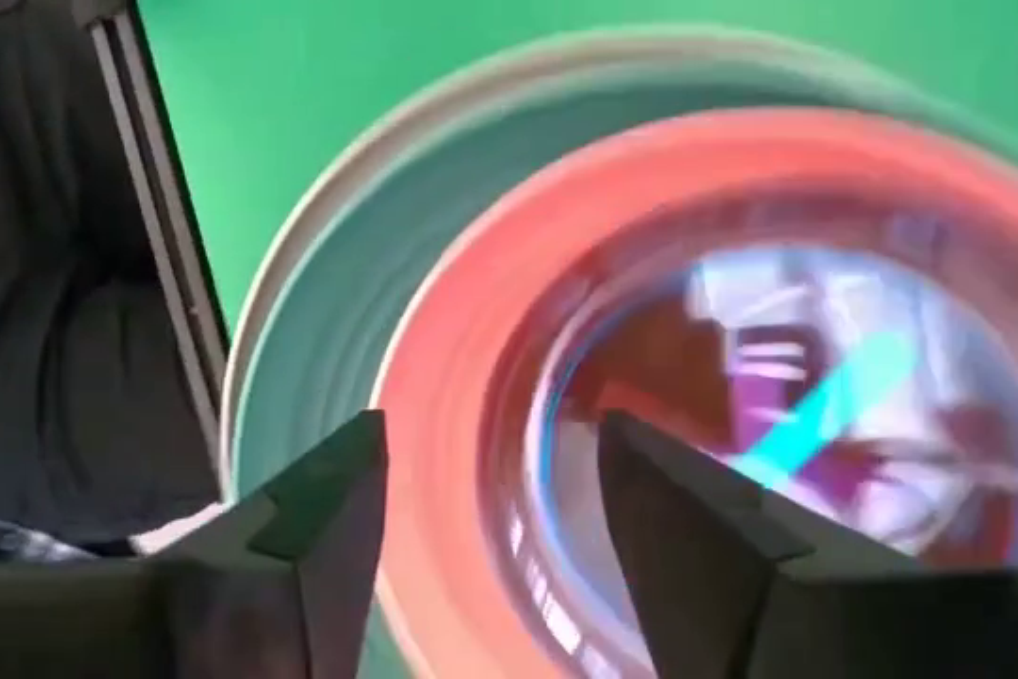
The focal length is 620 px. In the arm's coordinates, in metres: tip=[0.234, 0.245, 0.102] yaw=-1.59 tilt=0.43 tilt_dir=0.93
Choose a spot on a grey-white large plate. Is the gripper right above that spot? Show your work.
Grey-white large plate: pixel (281, 359)
Going straight down, the gripper lands at: (562, 381)
Offset right in the picture ≈ -0.091 m
Offset up in the picture ≈ 0.001 m
Picture right, in the arm's axes = (cos(yaw), sin(yaw)) = (cos(-1.59), sin(-1.59)) = (-0.019, -1.000)
Picture up, in the arm's axes = (-sin(yaw), cos(yaw)) = (1.000, -0.019)
Move = offset right × picture right + offset up × picture up = -0.091 × (-0.019, -1.000) + 0.001 × (1.000, -0.019) = (0.003, 0.091) m
Target = tip + move = (0.234, 0.245) + (0.003, 0.091) = (0.237, 0.336) m
Distance to move = √(0.003² + 0.091²) = 0.091 m
Lined up (within 0.02 m)? 0.091 ≥ 0.02, so no
